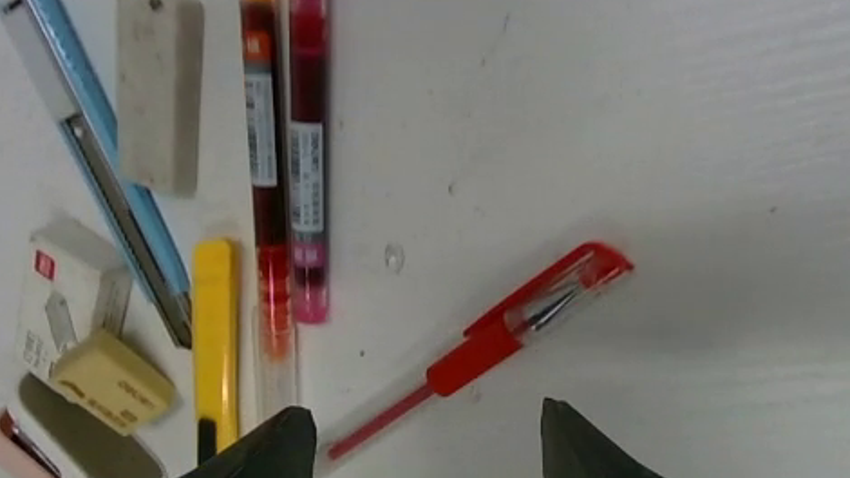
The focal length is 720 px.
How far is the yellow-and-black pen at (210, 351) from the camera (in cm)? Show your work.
Actual size ~ 1.6 cm
Edge pixels: (192, 351), (239, 351)
Apparent size = 239 - 192 = 47 px
Distance = focal length * actual size / apparent size = 720 * 1.6 / 47 = 24.5 cm
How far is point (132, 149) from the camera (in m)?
0.207
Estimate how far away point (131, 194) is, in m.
0.220
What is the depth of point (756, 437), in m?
0.186
